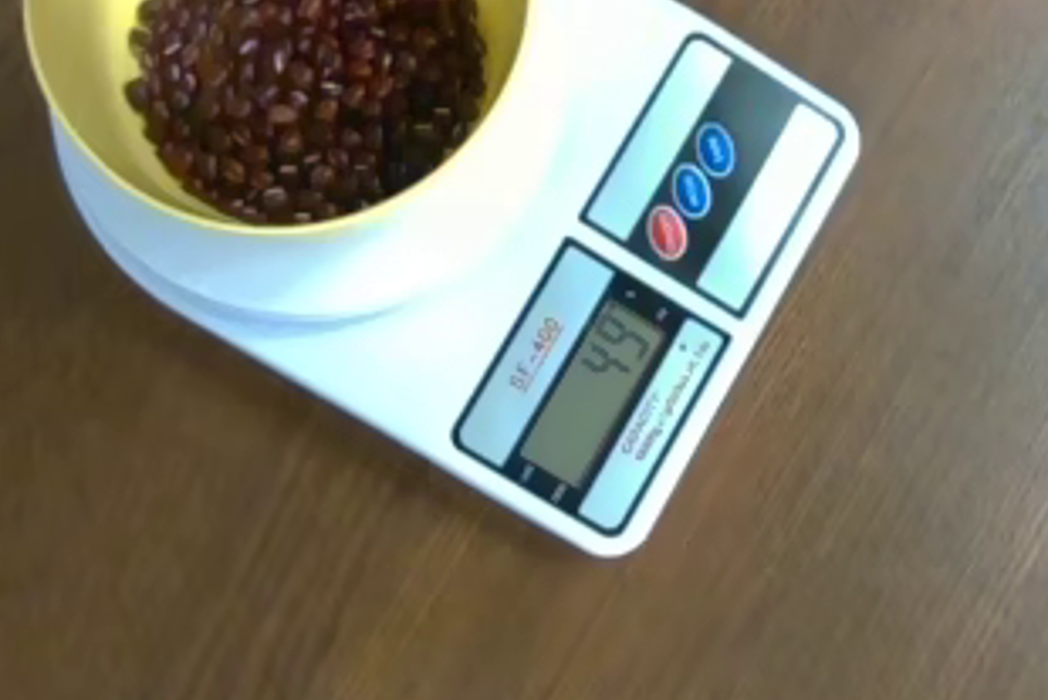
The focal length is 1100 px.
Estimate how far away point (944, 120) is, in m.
0.345
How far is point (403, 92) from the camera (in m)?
0.290
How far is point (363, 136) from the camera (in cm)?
28.9
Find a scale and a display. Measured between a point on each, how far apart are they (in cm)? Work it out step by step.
Scale: at (525, 322), depth ≈ 31.1 cm
Display: at (623, 339), depth ≈ 31.4 cm
Difference in the image plane ≈ 2.8 cm
Depth difference = 31.4 - 31.1 = 0.3 cm
Distance = sqrt(difference in the image plane^2 + depth difference^2) = sqrt(2.8^2 + 0.3^2) = 2.8 cm
